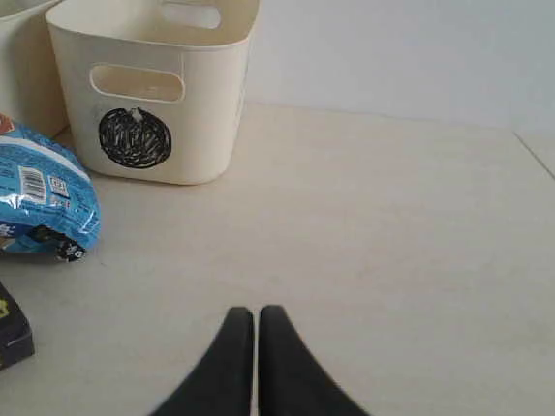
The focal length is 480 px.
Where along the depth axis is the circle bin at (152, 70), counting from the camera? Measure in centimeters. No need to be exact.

40cm

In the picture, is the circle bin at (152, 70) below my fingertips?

no

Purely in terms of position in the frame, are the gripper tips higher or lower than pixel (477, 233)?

lower

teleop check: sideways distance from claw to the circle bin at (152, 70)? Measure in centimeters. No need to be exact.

9cm to the left

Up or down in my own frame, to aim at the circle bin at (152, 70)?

up

